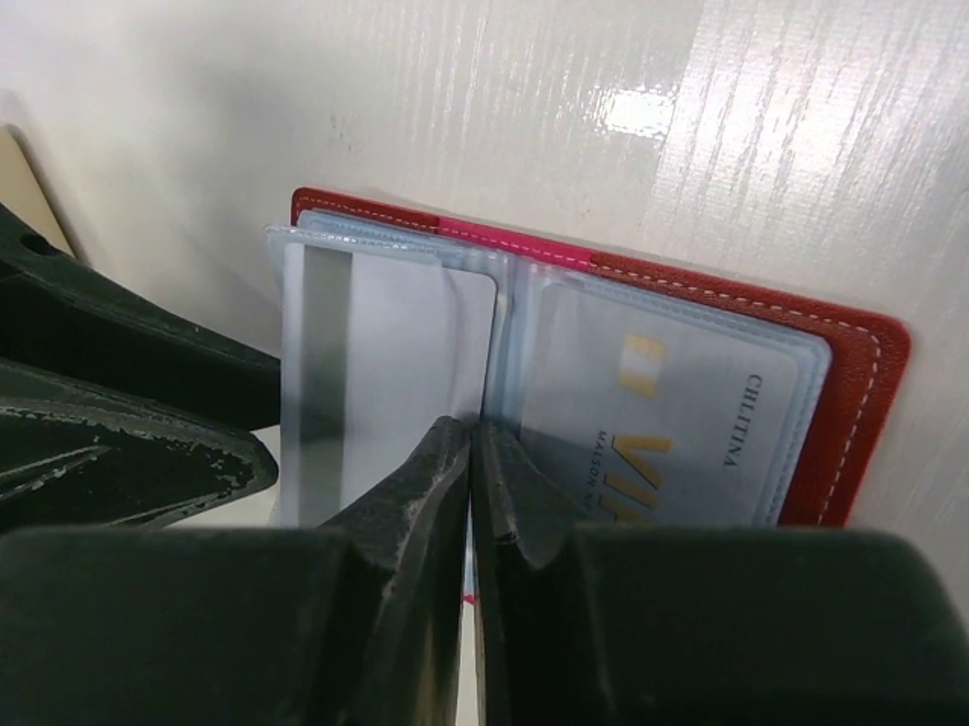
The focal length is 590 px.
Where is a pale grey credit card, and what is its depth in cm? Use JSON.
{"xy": [668, 412], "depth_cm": 11.5}
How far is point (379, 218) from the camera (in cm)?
15.9
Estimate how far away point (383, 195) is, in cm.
15.8
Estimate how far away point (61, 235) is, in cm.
28.4
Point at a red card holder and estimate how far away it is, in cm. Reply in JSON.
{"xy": [869, 344], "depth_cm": 10.0}
